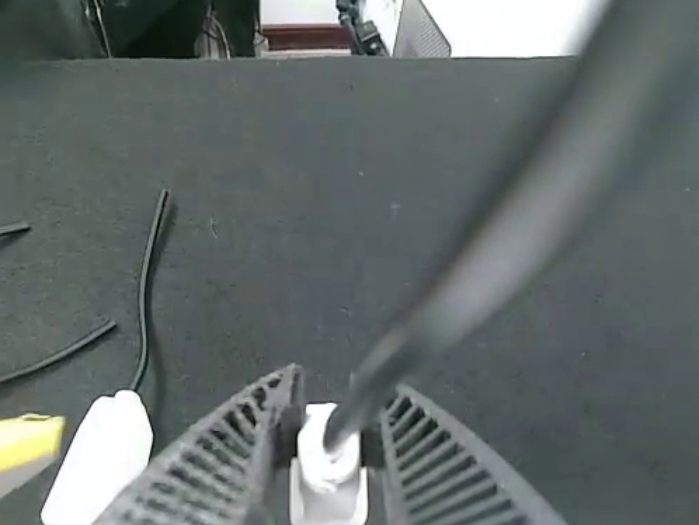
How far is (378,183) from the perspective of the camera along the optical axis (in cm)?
34.3

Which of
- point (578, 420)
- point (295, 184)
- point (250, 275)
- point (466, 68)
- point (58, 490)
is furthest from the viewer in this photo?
point (466, 68)

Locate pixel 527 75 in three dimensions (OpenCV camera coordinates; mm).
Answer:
(115, -121, 412)

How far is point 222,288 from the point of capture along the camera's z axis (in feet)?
0.97

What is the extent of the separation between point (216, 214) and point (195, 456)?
23.6cm

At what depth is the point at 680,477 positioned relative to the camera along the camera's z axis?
10.12 inches

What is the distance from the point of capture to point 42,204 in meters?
0.32

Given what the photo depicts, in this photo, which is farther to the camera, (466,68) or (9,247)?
(466,68)

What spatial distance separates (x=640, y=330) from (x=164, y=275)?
0.22 meters

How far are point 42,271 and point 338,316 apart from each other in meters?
0.14

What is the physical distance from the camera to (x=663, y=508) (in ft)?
0.82

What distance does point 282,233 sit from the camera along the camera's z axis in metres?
0.32

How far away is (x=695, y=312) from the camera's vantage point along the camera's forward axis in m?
0.31

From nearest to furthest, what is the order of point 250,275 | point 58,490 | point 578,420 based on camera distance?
1. point 58,490
2. point 578,420
3. point 250,275

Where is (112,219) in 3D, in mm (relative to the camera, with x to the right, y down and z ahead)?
(-115, -21, 316)

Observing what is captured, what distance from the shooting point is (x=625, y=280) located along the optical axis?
0.32m

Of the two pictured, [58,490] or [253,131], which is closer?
[58,490]

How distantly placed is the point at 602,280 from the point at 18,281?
0.901ft

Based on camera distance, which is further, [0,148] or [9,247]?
[0,148]

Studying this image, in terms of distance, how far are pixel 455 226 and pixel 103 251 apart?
6.78 inches

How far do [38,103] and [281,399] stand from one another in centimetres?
32.0

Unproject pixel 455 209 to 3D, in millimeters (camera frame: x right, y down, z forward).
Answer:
(56, -28, 335)

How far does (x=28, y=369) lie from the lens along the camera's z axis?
10.31 inches
